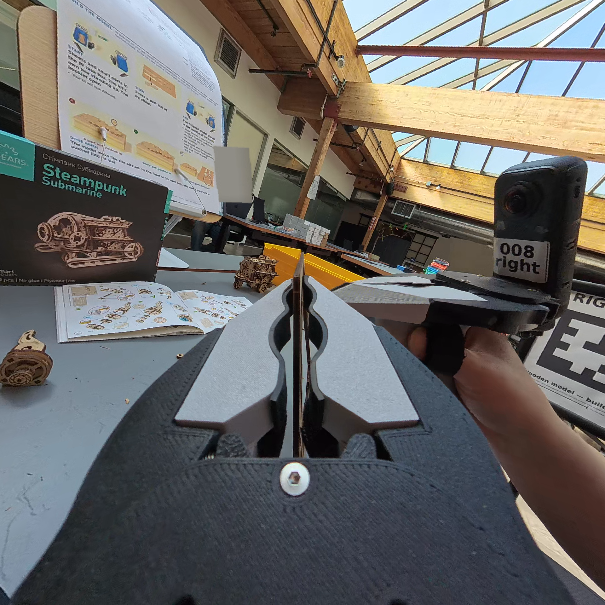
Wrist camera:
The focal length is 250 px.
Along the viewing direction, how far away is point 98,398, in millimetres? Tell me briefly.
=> Point 98,398 has a depth from the camera of 218 millimetres.
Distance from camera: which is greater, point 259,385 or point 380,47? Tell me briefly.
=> Checking point 259,385 against point 380,47, the farther from the camera turns out to be point 380,47.
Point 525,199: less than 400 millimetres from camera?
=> Yep
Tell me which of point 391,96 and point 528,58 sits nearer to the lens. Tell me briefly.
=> Looking at point 391,96 and point 528,58, what sits nearer the lens is point 528,58.
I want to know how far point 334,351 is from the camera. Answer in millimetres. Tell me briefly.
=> From where the picture was taken, point 334,351 is about 85 millimetres away.
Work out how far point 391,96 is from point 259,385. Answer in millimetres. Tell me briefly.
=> The estimated distance from point 259,385 to point 391,96 is 5425 millimetres.
